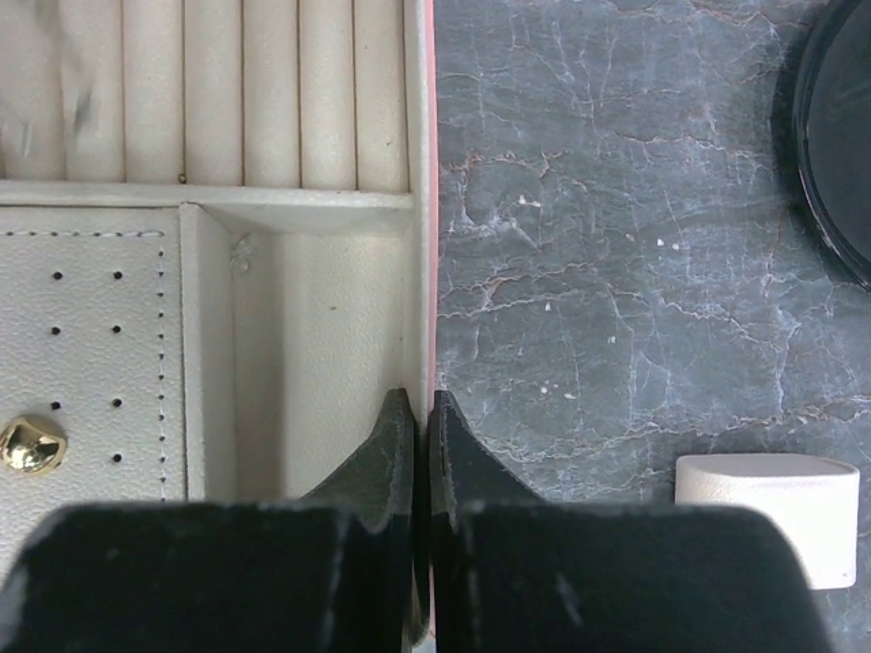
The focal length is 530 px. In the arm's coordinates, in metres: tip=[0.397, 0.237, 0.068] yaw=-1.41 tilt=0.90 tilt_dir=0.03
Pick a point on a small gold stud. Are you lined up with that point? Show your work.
Small gold stud: at (31, 441)
Where the gripper would land if it went straight down: (405, 385)
Error right in the picture ≈ -0.089 m
Error up in the picture ≈ -0.003 m
Picture right, in the arm's axes = (cos(yaw), sin(yaw)) = (cos(-1.41), sin(-1.41)) = (0.160, -0.987)
Picture up, in the arm's axes = (-sin(yaw), cos(yaw)) = (0.987, 0.160)
Move = error right × picture right + error up × picture up = -0.089 × (0.160, -0.987) + (-0.003) × (0.987, 0.160) = (-0.017, 0.087) m
New position = tip + move = (0.397, 0.237) + (-0.017, 0.087) = (0.380, 0.324) m
Distance to move = √((-0.017)² + 0.087²) = 0.089 m
Lined up (within 0.02 m)? 0.089 ≥ 0.02, so no
